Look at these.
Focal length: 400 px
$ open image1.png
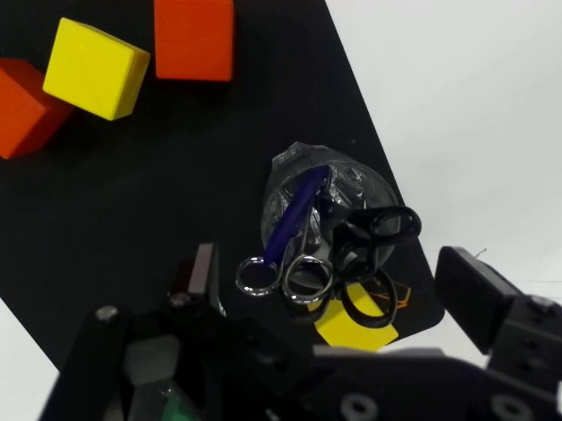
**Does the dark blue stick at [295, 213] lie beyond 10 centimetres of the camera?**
Yes

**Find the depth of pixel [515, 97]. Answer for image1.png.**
33 centimetres

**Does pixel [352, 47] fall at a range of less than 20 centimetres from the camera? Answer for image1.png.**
No

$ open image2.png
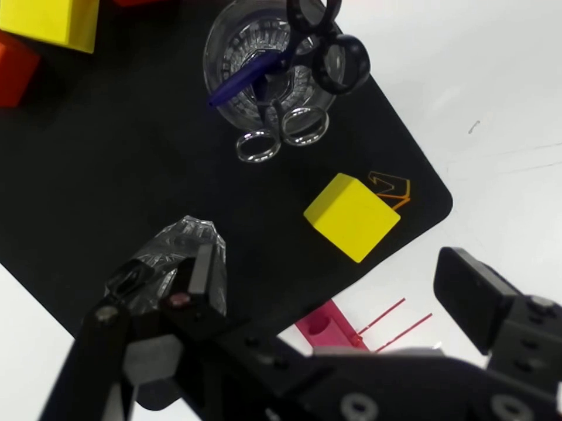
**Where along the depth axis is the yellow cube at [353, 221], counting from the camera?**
32 centimetres

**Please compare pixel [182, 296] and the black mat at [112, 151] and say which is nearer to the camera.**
Pixel [182, 296]

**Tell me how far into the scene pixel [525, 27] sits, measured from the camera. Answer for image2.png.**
34 centimetres

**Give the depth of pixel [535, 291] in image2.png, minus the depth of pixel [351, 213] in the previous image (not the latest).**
16 centimetres

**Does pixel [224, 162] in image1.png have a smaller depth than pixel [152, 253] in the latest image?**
No

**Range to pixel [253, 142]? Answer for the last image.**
22 centimetres

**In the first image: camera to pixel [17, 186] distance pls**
32 centimetres

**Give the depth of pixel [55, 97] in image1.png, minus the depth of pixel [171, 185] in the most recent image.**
-7 centimetres

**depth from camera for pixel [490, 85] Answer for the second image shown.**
35 centimetres

